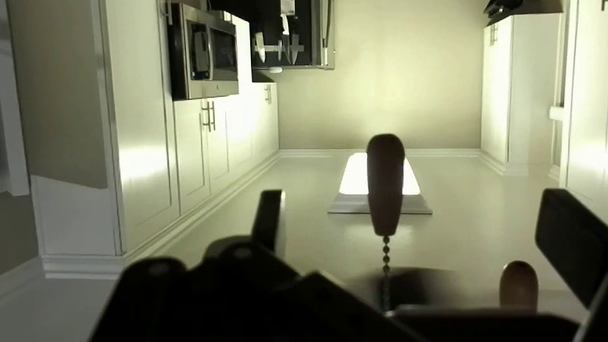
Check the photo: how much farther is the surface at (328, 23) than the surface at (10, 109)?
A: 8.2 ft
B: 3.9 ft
A
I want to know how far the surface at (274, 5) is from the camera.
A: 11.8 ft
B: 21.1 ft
A
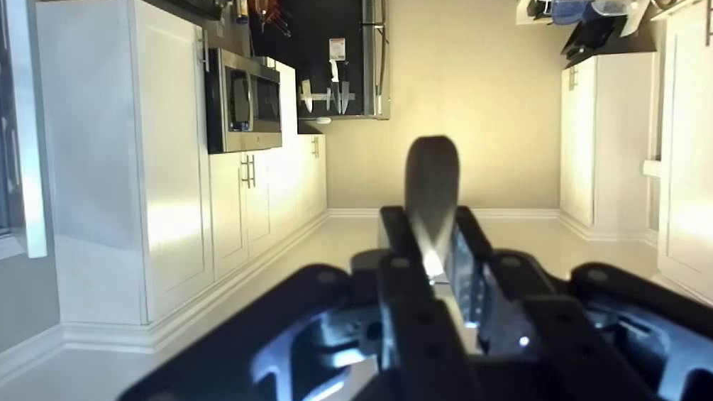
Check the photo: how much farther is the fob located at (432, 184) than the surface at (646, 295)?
0.1 ft.
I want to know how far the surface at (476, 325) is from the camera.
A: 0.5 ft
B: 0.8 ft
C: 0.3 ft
A
